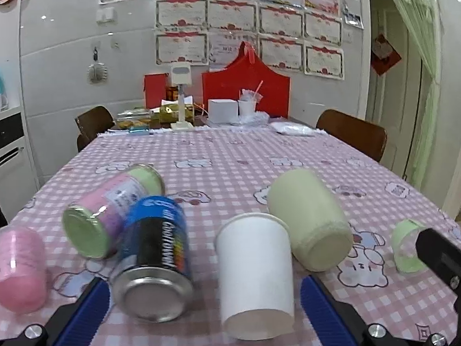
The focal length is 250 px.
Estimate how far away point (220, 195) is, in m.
0.391
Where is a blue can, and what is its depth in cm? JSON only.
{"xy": [151, 277], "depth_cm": 16.3}
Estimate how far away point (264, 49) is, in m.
1.106
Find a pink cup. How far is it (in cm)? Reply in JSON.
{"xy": [17, 253], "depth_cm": 18.3}
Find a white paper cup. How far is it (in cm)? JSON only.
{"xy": [252, 244], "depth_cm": 18.8}
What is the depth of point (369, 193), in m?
0.403
